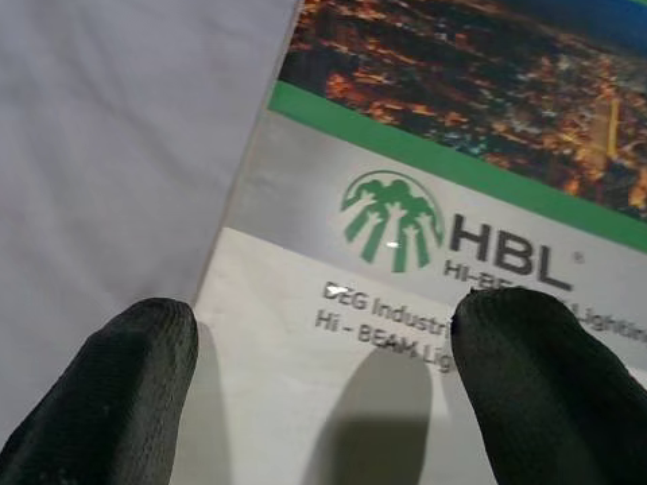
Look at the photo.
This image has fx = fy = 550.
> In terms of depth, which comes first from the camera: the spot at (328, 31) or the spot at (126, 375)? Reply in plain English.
Checking the spot at (328, 31) against the spot at (126, 375), the one with less depth is the spot at (126, 375).
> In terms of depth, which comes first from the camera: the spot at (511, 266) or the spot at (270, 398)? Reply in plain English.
Checking the spot at (511, 266) against the spot at (270, 398), the one with less depth is the spot at (270, 398).
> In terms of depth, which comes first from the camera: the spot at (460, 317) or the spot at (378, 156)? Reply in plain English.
Checking the spot at (460, 317) against the spot at (378, 156), the one with less depth is the spot at (460, 317).
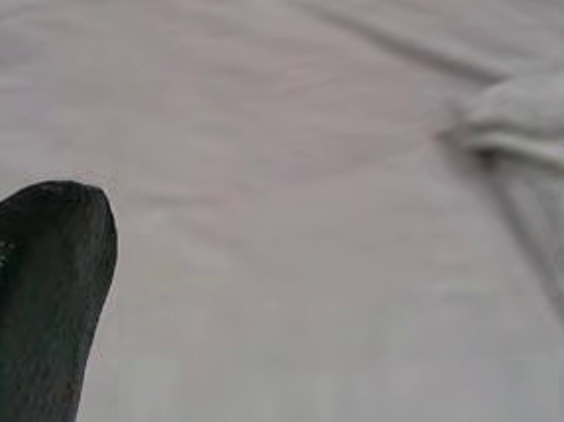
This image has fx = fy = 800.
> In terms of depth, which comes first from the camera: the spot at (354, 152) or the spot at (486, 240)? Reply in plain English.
Checking the spot at (354, 152) against the spot at (486, 240), the one with less depth is the spot at (486, 240).
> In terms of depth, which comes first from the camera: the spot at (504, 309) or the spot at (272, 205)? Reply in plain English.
Checking the spot at (504, 309) against the spot at (272, 205), the one with less depth is the spot at (504, 309).
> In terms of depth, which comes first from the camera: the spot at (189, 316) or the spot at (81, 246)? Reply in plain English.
Checking the spot at (189, 316) against the spot at (81, 246), the one with less depth is the spot at (81, 246).
